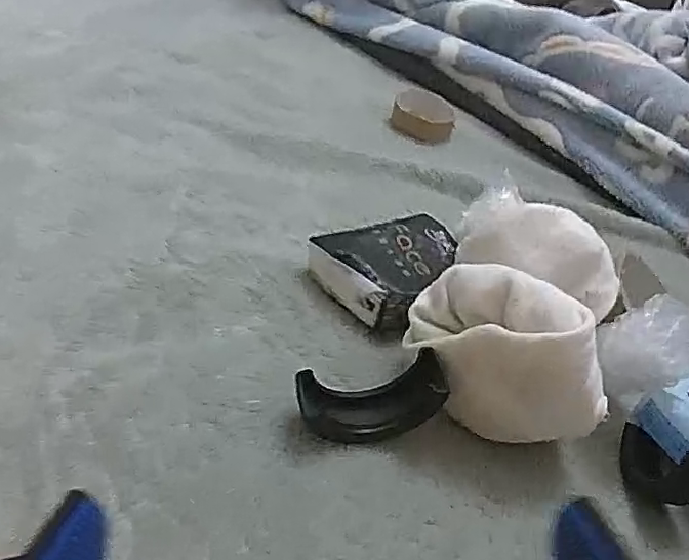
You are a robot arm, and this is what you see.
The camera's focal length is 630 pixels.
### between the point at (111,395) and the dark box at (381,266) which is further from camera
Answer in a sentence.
Comparing the dark box at (381,266) and the point at (111,395), the more distant object is the dark box at (381,266).

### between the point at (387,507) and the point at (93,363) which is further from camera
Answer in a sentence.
For the point at (387,507) versus the point at (93,363), the deeper object is the point at (93,363).

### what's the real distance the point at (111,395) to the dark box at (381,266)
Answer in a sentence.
The distance of the point at (111,395) from the dark box at (381,266) is about 12.5cm.

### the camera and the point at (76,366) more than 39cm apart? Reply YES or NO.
NO

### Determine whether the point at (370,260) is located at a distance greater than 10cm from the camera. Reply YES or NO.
YES

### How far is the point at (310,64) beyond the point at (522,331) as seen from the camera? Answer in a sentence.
In this image, the point at (310,64) is behind the point at (522,331) by roughly 35.7cm.

